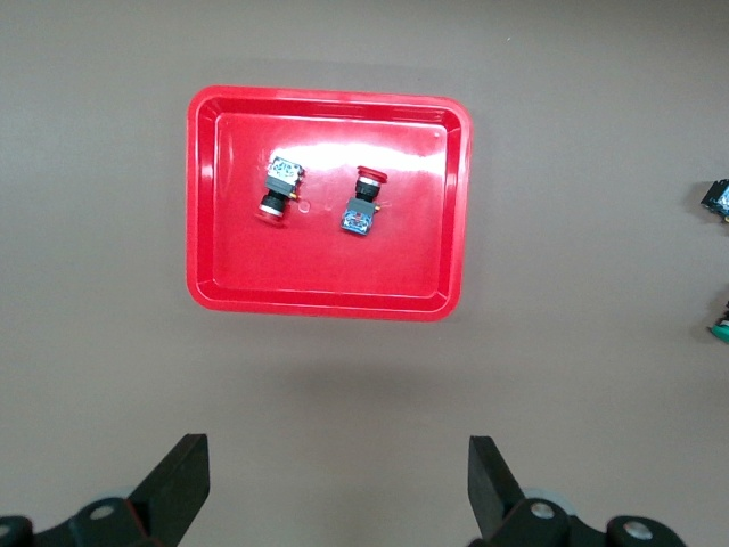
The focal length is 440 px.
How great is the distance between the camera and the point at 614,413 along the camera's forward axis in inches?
22.85

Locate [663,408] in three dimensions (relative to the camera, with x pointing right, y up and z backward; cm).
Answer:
(39.2, -17.2, -58.0)

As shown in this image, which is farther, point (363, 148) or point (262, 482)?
point (262, 482)

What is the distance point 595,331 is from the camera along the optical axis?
1.858 feet

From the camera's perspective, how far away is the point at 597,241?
1.811 ft

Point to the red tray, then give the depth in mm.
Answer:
(228, 251), 554 mm

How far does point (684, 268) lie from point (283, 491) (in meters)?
0.599

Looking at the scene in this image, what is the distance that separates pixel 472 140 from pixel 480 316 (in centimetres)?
21.6

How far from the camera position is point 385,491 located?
594 millimetres

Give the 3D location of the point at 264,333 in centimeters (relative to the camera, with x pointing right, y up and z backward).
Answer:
(-13.2, -7.0, -56.7)

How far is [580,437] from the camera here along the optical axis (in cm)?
58.4

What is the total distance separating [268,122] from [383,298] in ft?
0.841

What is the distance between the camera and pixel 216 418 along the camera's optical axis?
58.1 centimetres

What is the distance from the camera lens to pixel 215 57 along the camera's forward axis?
52.4cm

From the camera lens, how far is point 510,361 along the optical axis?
0.572 m

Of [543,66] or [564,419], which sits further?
[564,419]

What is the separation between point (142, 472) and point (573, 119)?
719 mm
